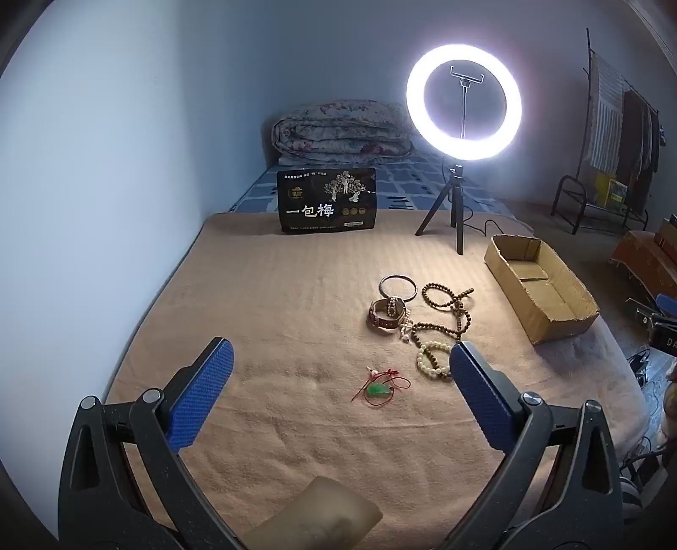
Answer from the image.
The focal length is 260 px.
toward the black bag at 316,199, the camera-relative depth direction for the cardboard box at 553,306: farther
If the robot picked up the black bag at 316,199, it would carry it to the cardboard box at 553,306 by moving it to the right in the frame.
Looking at the image, the black bag at 316,199 is positioned relative to the cardboard box at 553,306 in this vertical direction: up.
